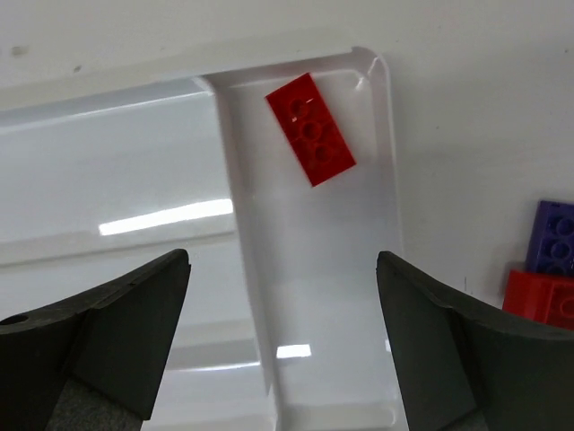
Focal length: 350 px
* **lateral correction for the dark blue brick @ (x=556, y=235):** right
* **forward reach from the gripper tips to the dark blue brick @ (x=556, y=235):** 6cm
